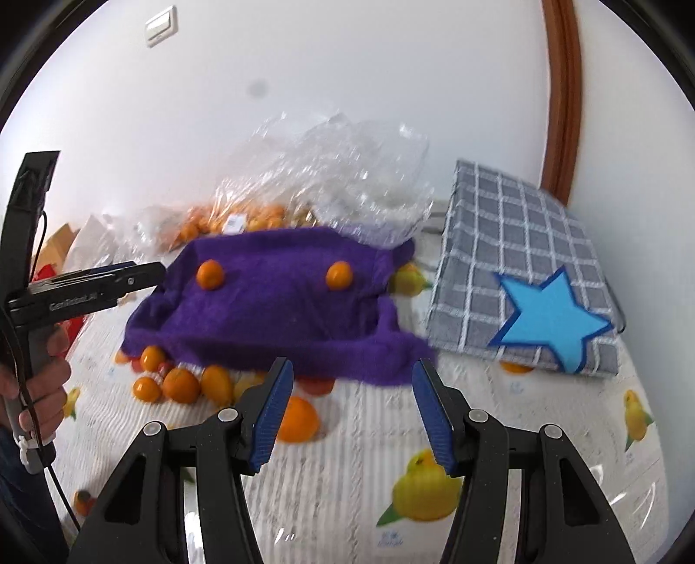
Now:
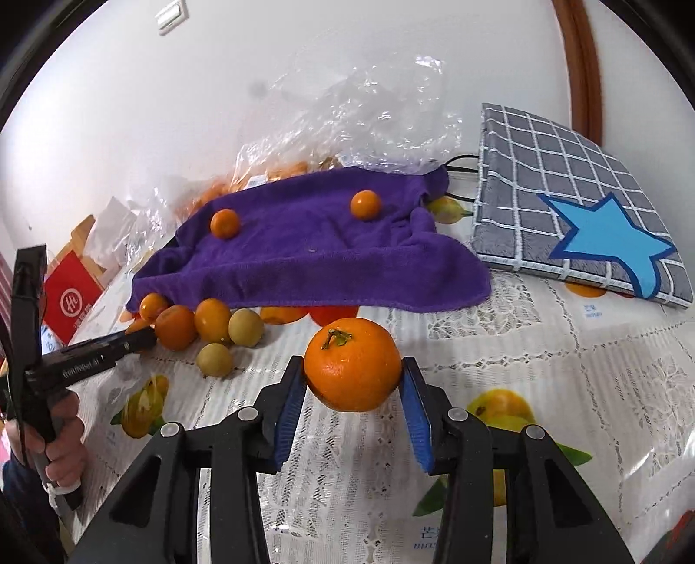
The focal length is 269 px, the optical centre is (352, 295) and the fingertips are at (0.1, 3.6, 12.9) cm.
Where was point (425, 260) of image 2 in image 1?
[386, 356]
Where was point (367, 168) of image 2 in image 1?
[341, 233]
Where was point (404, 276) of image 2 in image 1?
[369, 365]
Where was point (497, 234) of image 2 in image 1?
[447, 325]
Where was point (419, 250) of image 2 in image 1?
[382, 349]
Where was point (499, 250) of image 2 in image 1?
[447, 339]
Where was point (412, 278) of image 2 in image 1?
[375, 367]
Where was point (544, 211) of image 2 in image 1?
[494, 293]
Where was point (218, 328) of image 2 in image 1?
[225, 395]
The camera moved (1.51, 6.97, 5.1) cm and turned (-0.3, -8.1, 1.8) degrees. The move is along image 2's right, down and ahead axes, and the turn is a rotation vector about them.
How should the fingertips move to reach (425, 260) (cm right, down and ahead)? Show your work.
Same point in image 1: (386, 356)
Lens distortion: small
Without the rotation = (386, 356) rotated by (0.3, 8.1, -1.8) degrees = (427, 355)
Disparity in y = 355 - 260 = 95 px
Pixels from centre = 355 - 295 = 60 px
Depth = (focal length × move down - pixels from centre × move ahead) / disparity = (269 × 6.97 - 60 × 5.1) / 95 = (1874.93 - 306) / 95 = 1568.93 / 95 = 16.5 cm
Right of the camera ≈ 4.6 cm
Down from the camera ≈ -2.2 cm
Offset = (right, down, depth) - fingertips = (4.6, -2.2, 16.5) - (0.1, 3.6, 12.9) = (4.5, -5.8, 3.6) cm
Is that point where the fingertips would close? no
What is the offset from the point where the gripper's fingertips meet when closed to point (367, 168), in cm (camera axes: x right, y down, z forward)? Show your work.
Same point in image 1: (341, 233)
Lens distortion: too large to triangulate
Depth ≈ 30.8 cm
Right of the camera ≈ 1.9 cm
Down from the camera ≈ -15.9 cm
Offset = (right, down, depth) - fingertips = (1.9, -15.9, 30.8) - (0.1, 3.6, 12.9) = (1.8, -19.5, 17.9) cm
Is that point where the fingertips would close? no
